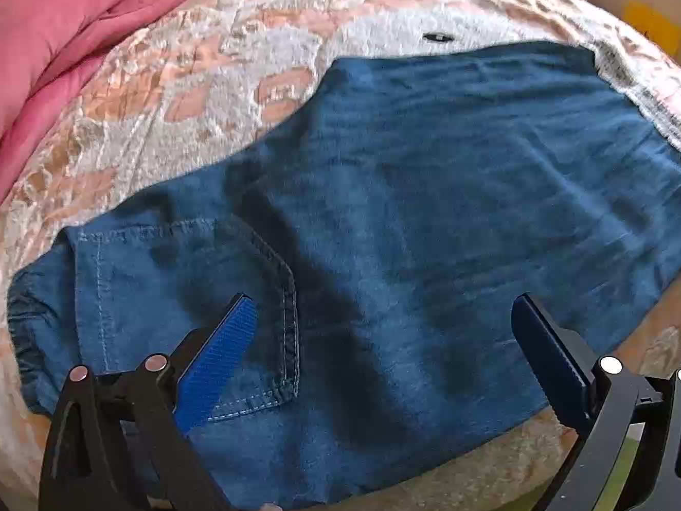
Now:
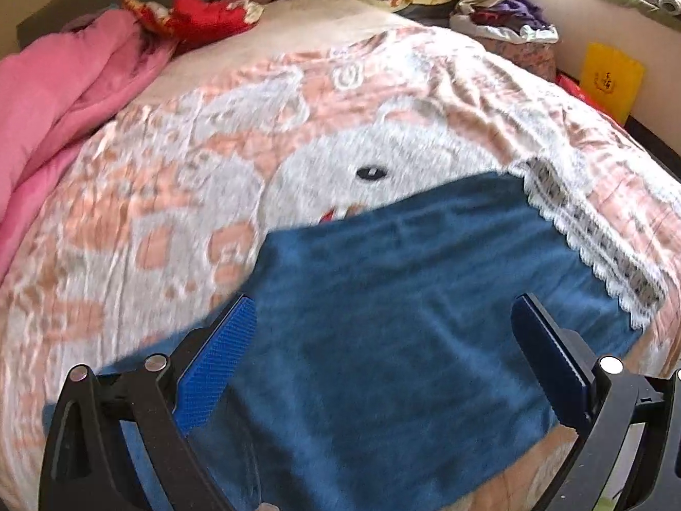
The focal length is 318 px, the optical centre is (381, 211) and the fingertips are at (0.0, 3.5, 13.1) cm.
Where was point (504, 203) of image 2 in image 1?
[577, 69]
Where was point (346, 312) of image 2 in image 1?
[432, 131]
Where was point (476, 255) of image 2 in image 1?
[561, 102]
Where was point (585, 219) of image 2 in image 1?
[653, 99]
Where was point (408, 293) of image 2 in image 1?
[500, 120]
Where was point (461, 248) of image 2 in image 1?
[546, 93]
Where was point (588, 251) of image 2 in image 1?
[660, 124]
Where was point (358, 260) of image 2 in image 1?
[439, 87]
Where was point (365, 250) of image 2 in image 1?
[447, 81]
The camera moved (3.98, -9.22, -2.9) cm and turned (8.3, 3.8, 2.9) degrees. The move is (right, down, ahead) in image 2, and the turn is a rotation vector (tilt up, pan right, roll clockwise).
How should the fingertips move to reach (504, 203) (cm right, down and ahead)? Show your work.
Match in image 1: (577, 69)
Lens distortion: too large to triangulate
Depth ≈ 27.5 cm
Right of the camera ≈ 11.2 cm
Down from the camera ≈ -0.8 cm
From the fingertips = (right, down, depth) − fingertips = (11.2, -0.8, 27.5) − (0.0, 3.5, 13.1) = (11.2, -4.3, 14.4) cm
Between the fingers? no
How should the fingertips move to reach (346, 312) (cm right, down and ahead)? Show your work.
Match in image 1: (432, 131)
Lens distortion: small
With the camera's turn undone = (432, 131) rotated by (-8.3, -3.8, -2.9) degrees = (407, 177)
Disparity in y = 177 − 312 = -135 px
Pixels from centre = 177 − 211 = -34 px
Depth = (focal length × move down − pixels from centre × move ahead) ÷ disparity = (318 × (-9.22) − (-34) × (-2.9)) ÷ (-135) = (-2931.96 − 98.6) ÷ (-135) = -3030.56 ÷ (-135) = 22.4 cm
Right of the camera ≈ -2.5 cm
Down from the camera ≈ 7.4 cm
From the fingertips = (right, down, depth) − fingertips = (-2.5, 7.4, 22.4) − (0.0, 3.5, 13.1) = (-2.5, 3.9, 9.3) cm
Between the fingers? no
